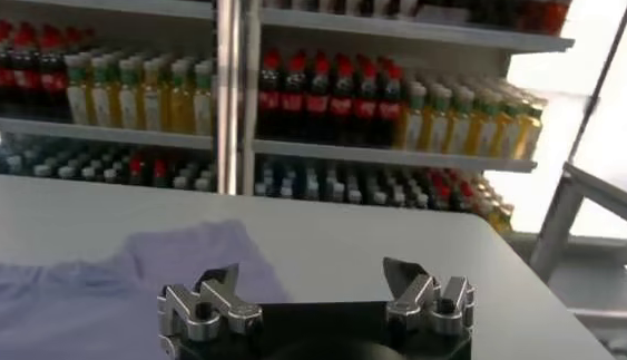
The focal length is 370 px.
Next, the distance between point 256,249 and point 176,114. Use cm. approximately 75.6 cm
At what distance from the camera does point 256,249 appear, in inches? approximately 18.0 in
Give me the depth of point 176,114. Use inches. approximately 42.4 in
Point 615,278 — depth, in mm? approximately 1903 mm
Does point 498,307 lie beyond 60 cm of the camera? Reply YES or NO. NO
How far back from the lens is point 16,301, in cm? approximately 33.7 cm
